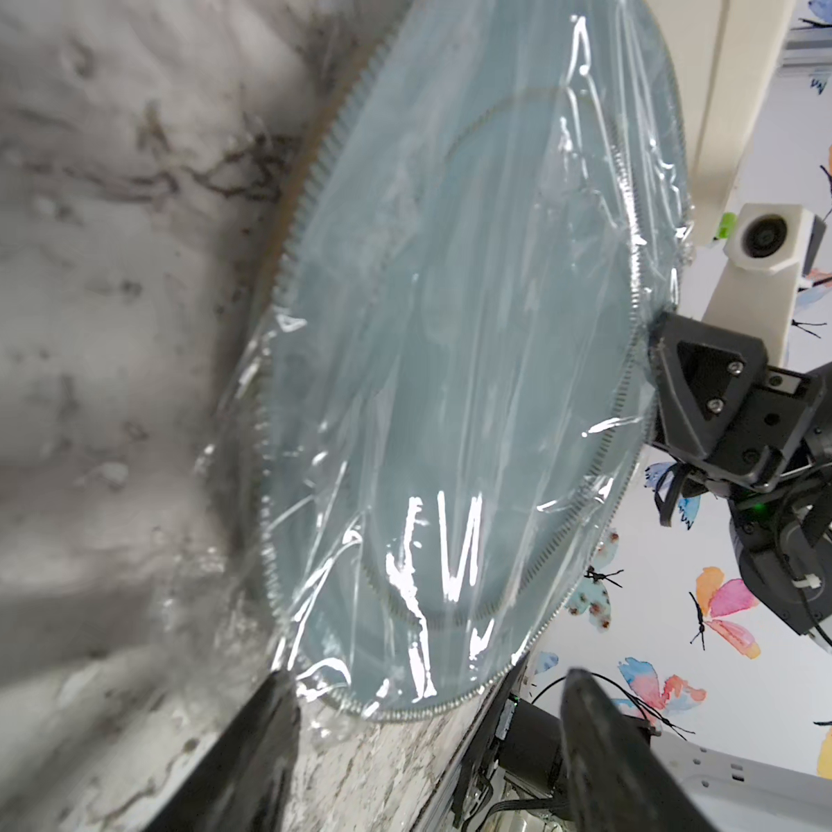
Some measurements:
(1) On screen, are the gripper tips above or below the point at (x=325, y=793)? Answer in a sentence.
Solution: The gripper tips appear above the point at (x=325, y=793) in the camera image.
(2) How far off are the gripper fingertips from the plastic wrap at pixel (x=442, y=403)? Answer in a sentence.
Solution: From the fingertips, the distance to the plastic wrap at pixel (x=442, y=403) comes to 0.059 m.
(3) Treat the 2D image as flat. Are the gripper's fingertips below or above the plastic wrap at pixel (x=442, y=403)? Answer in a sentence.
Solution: In the 2D image, the gripper's fingertips are below the plastic wrap at pixel (x=442, y=403).
